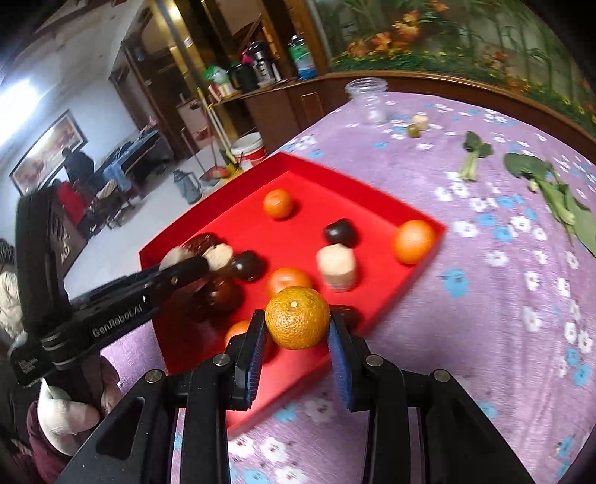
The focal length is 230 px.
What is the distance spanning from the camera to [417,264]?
5.43 inches

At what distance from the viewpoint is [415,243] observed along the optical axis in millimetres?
153

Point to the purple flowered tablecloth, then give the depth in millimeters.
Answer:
(484, 298), 134 millimeters

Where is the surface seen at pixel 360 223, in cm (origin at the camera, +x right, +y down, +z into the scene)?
(6.4, -3.3, 21.7)

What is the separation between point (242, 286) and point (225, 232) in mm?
85

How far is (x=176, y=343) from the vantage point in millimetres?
180

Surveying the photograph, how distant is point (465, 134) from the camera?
0.274 m

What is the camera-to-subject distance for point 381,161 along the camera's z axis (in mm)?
278

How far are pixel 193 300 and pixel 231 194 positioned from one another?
0.508 ft

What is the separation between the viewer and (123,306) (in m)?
0.093

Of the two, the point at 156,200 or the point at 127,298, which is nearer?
the point at 127,298

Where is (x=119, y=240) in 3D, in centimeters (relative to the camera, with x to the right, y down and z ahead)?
(-219.2, -20.7, 224.0)

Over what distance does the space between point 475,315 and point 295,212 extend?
207 mm

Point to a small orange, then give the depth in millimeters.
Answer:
(298, 317), 104 millimeters

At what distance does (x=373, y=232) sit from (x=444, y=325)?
10.7cm

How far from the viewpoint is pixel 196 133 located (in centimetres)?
350.4

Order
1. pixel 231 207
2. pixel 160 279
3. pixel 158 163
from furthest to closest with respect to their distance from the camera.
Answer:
pixel 158 163, pixel 231 207, pixel 160 279

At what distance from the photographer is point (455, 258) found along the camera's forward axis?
0.541 feet

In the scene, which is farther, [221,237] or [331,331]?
[221,237]
